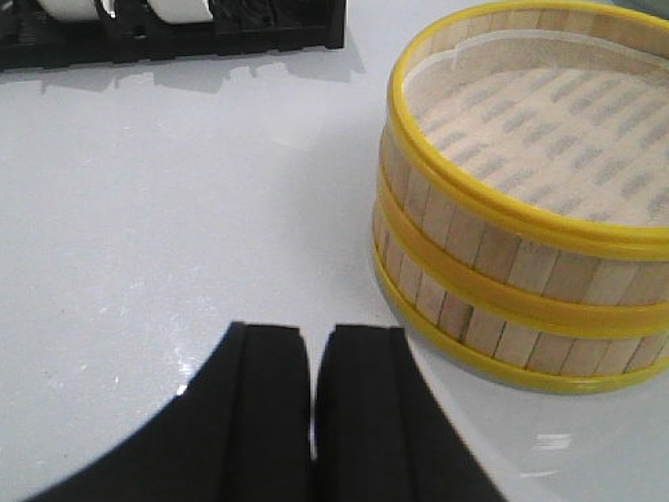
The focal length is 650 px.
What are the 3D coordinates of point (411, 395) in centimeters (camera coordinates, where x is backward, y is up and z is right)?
(-9.5, -2.1, 1.1)

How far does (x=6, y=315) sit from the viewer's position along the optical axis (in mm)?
402

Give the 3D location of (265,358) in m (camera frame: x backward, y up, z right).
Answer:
(-0.103, -0.017, -0.011)

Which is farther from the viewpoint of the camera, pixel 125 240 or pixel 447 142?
pixel 125 240

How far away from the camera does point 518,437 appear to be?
1.205 feet

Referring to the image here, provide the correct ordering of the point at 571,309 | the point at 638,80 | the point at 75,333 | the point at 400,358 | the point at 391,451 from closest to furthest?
the point at 391,451, the point at 400,358, the point at 571,309, the point at 75,333, the point at 638,80

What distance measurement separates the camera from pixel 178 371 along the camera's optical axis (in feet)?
1.257

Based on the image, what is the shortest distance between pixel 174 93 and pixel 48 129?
0.108 metres

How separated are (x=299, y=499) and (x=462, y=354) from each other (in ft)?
1.058

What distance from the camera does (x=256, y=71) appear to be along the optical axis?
0.593m

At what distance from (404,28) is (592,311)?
412mm

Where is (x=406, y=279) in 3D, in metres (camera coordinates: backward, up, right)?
(-0.395, -0.017, 0.043)

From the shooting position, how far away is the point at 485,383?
38.8cm

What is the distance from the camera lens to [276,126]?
54.1 centimetres

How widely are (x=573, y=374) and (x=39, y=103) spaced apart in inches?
18.25

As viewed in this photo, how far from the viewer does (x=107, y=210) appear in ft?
1.533

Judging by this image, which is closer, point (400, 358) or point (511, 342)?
point (400, 358)

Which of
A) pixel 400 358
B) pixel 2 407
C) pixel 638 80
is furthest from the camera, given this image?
pixel 638 80

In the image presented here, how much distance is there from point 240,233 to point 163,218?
0.056 meters

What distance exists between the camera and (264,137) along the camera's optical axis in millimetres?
531

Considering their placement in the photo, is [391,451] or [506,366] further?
[506,366]

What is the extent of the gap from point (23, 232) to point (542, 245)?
0.342m

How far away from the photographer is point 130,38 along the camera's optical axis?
0.578 metres
